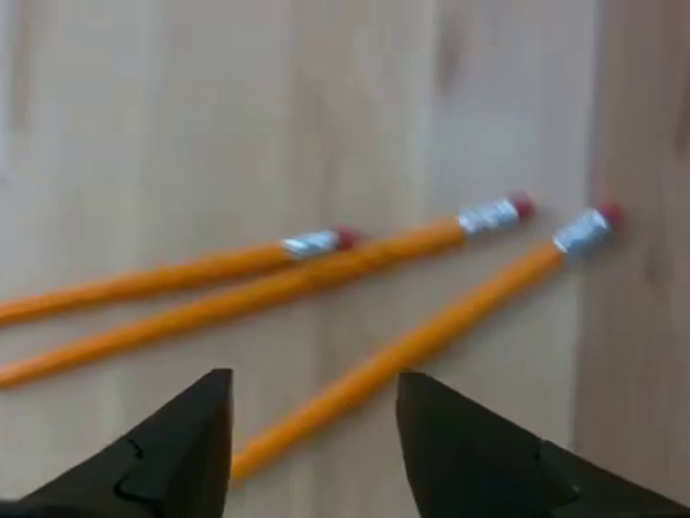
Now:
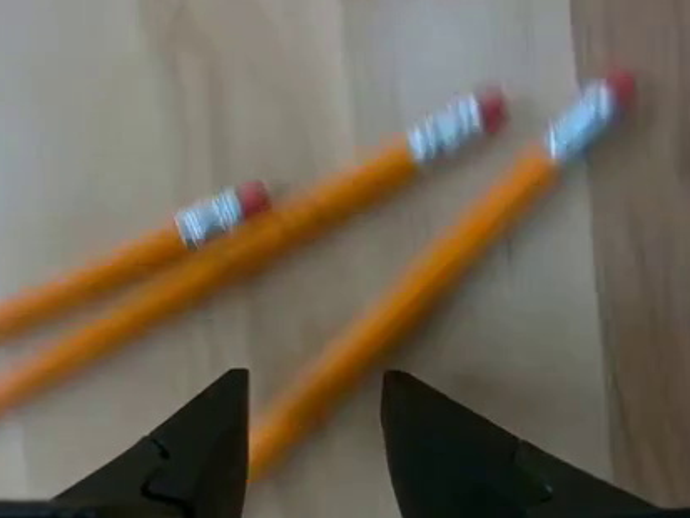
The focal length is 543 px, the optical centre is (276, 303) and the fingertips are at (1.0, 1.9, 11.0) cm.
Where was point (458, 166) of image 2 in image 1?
[491, 246]
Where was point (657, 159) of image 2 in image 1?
[631, 268]
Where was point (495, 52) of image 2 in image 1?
[530, 172]
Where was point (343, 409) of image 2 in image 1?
[376, 400]
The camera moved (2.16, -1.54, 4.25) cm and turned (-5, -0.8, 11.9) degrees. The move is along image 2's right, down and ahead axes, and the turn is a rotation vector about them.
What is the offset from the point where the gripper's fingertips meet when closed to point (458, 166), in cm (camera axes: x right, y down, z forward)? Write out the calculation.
Match in image 1: (491, 246)
Lens distortion: small
Corrected for the turn = (491, 246) rotated by (5, 0.8, -11.9) degrees = (482, 152)
Disparity in x = 482 - 458 = 24 px
Pixels from centre = 482 - 276 = 206 px
Depth = (focal length × move right - pixels from centre × move ahead) / disparity = (543 × 2.16 - 206 × 4.25) / 24 = (1172.88 - 875.5) / 24 = 297.38 / 24 = 12.4 cm
Right of the camera = (x - centre x) × depth / focal length = (458 - 276) × 12.4 / 543 = 4.2 cm
Down from the camera = (y - centre y) × depth / focal length = (166 - 303) × 12.4 / 543 = -3.1 cm
Offset = (right, down, depth) - fingertips = (4.2, -3.1, 12.4) - (1.0, 1.9, 11.0) = (3.2, -5.0, 1.4) cm
Between the fingers? no
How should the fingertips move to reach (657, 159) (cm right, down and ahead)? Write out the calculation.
Match in image 1: (631, 268)
Lens distortion: small
Corrected for the turn = (631, 268) rotated by (5, 0.8, -11.9) degrees = (627, 144)
Disparity in x = 627 - 657 = -30 px
Pixels from centre = 627 - 276 = 351 px
Depth = (focal length × move right - pixels from centre × move ahead) / disparity = (543 × 2.16 - 351 × 4.25) / (-30) = (1172.88 - 1491.75) / (-30) = -318.87 / (-30) = 10.6 cm
Right of the camera = (x - centre x) × depth / focal length = (657 - 276) × 10.6 / 543 = 7.4 cm
Down from the camera = (y - centre y) × depth / focal length = (159 - 303) × 10.6 / 543 = -2.8 cm
Offset = (right, down, depth) - fingertips = (7.4, -2.8, 10.6) - (1.0, 1.9, 11.0) = (6.4, -4.7, -0.4) cm
Between the fingers? no
